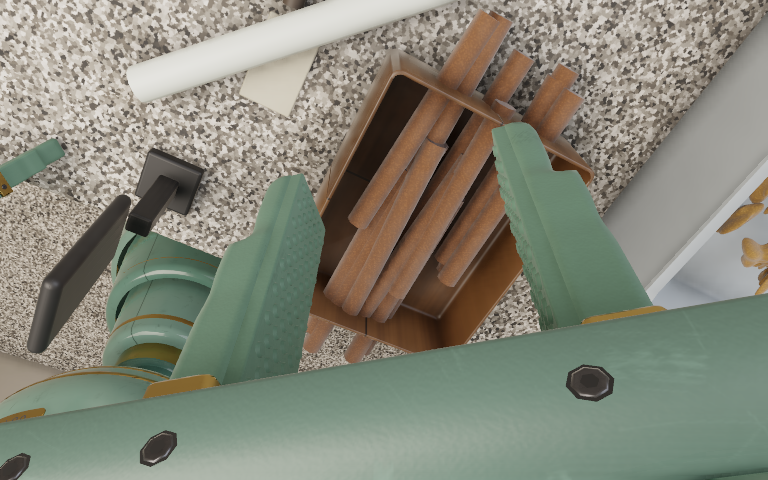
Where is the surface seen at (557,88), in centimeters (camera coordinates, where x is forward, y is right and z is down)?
(51.9, 16.4, -14.3)

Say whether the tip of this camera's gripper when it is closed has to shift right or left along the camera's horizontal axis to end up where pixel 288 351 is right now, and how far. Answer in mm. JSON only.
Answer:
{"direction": "left", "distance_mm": 25}

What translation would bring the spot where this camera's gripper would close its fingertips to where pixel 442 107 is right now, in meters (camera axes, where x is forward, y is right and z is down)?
(0.365, 0.050, -0.109)

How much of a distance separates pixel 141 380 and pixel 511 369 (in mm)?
620

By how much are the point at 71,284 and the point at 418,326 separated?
39.6cm

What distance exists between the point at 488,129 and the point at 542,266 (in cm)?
44.9

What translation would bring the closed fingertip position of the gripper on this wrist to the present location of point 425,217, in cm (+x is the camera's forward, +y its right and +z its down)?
(42.6, 3.8, -0.8)

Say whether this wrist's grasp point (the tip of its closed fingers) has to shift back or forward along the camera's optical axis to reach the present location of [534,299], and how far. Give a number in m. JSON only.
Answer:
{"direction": "back", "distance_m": 0.044}

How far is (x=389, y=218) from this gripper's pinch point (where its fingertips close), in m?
0.421

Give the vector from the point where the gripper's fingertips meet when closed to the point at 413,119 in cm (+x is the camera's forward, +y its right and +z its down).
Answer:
(37.4, 2.3, -9.9)

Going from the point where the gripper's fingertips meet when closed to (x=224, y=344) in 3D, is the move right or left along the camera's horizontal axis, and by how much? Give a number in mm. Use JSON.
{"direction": "left", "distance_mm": 34}

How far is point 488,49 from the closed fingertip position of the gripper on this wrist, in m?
0.383

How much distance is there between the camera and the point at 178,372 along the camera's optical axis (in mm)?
96

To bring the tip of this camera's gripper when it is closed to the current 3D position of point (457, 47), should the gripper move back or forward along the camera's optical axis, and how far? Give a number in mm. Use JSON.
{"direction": "forward", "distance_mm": 343}

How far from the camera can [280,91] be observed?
560 millimetres

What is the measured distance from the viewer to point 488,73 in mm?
560

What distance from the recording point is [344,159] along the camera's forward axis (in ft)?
1.710

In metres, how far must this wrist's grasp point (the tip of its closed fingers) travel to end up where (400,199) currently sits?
0.409

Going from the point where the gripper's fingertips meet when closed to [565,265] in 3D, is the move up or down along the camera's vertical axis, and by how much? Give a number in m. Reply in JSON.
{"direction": "down", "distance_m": 0.020}

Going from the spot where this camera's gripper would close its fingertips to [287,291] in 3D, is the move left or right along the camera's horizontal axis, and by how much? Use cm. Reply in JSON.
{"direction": "left", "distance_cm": 2.6}
